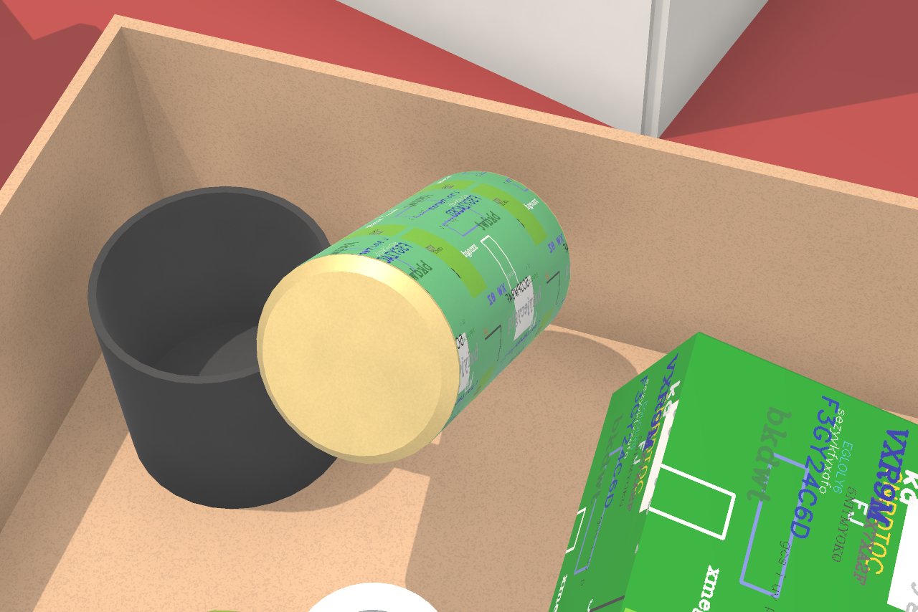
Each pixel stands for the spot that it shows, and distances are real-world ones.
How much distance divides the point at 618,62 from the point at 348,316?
264 millimetres

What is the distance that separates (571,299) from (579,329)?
0.061 ft

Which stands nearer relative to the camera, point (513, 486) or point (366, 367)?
point (366, 367)

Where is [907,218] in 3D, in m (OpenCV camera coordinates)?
(0.150, -0.029, 0.577)

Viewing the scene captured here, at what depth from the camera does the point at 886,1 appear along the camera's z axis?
80.2cm

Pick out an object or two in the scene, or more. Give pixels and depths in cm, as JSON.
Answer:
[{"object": "can", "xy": [412, 316], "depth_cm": 49.9}]

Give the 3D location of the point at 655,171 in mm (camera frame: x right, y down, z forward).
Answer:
(69, -47, 600)

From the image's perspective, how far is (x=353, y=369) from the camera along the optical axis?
0.511 m

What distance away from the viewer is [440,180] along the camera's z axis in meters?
0.602

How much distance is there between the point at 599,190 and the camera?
0.618 meters

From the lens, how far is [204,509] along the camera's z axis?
646 mm

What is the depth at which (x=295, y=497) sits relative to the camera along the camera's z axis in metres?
0.648

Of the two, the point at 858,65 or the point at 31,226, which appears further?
the point at 858,65

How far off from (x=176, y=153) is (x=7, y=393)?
0.407 ft

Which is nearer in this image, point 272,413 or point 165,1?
point 272,413

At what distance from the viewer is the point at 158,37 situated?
2.075 ft

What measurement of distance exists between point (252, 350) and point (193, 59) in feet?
0.395

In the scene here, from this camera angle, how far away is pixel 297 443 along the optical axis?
0.625 meters
